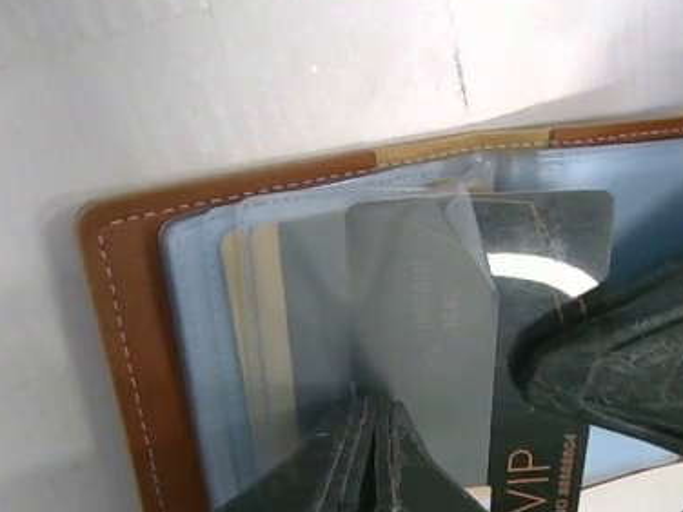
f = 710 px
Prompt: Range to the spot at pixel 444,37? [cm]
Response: It's 14.6 centimeters away.

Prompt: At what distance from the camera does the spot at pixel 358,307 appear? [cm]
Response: Around 14.1 centimeters.

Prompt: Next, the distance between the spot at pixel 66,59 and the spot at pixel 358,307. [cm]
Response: ~6.6 centimeters

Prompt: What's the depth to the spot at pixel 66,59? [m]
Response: It's 0.114 meters away.

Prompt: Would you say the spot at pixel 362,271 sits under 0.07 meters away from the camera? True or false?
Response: false

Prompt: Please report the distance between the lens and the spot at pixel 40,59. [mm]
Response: Around 112 millimeters.

